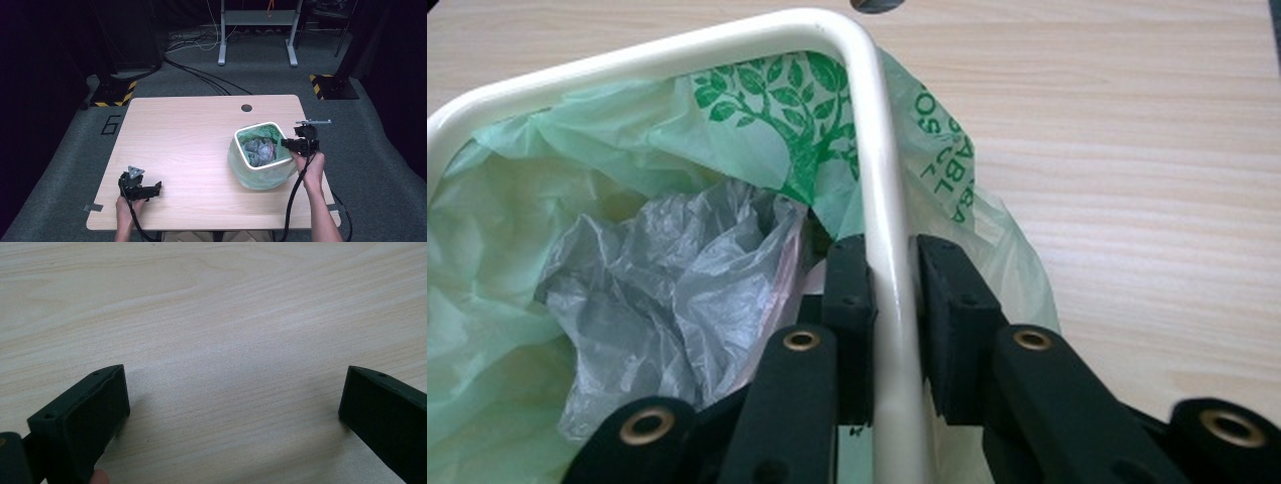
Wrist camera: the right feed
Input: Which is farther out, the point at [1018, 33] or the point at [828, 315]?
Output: the point at [1018, 33]
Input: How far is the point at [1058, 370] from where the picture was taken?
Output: 6.2cm
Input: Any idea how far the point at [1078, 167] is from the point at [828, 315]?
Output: 22.4cm
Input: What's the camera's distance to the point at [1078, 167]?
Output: 24.7cm
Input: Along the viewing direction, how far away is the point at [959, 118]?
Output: 27.9cm
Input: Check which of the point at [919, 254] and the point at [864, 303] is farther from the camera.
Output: the point at [919, 254]
